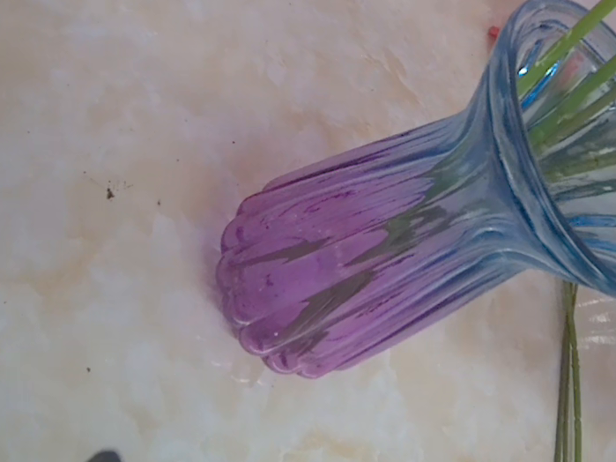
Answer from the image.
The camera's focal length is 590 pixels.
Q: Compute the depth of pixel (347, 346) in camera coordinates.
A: The camera is 29.4 cm from pixel (347, 346).
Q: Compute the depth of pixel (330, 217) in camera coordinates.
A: The camera is 26.2 cm from pixel (330, 217).
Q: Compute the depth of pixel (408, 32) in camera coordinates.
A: The camera is 47.9 cm from pixel (408, 32).
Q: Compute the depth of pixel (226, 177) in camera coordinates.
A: The camera is 36.2 cm from pixel (226, 177).
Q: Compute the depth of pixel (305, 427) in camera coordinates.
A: The camera is 35.1 cm from pixel (305, 427).
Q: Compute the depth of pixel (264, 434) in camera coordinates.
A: The camera is 33.8 cm from pixel (264, 434).
